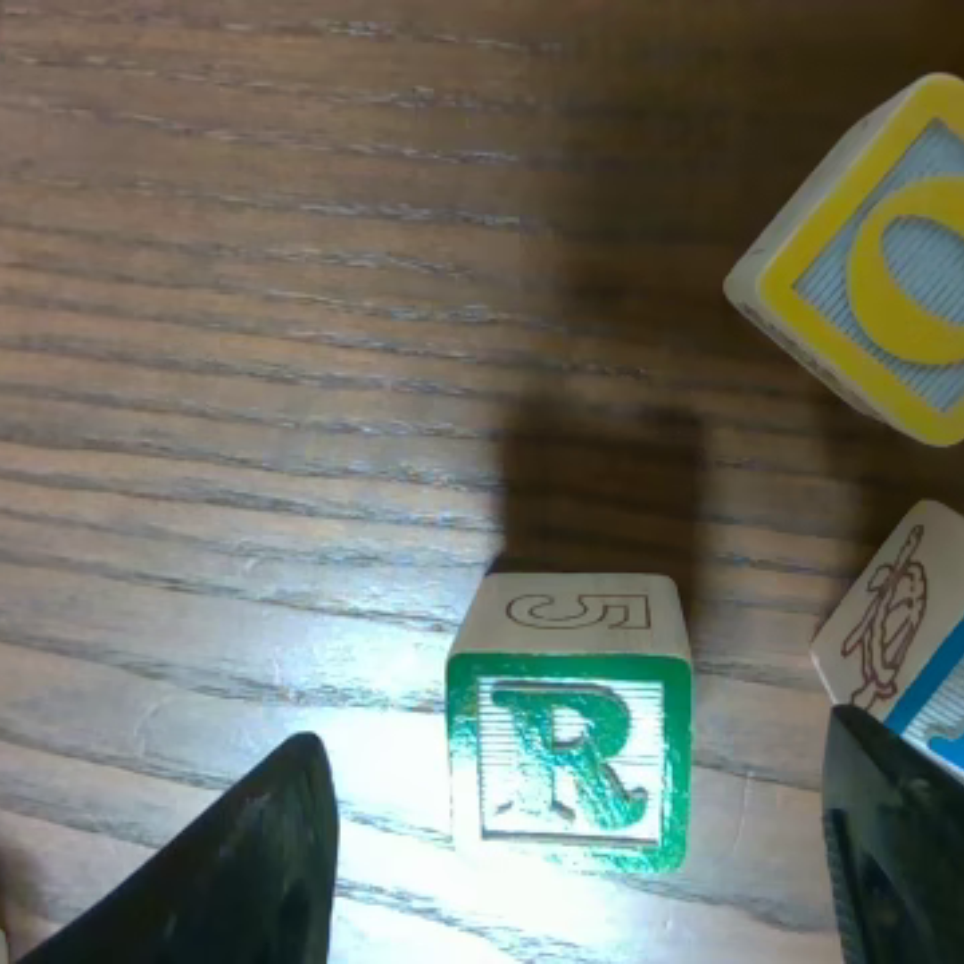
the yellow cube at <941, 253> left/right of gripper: right
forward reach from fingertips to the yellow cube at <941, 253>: 0.022 meters
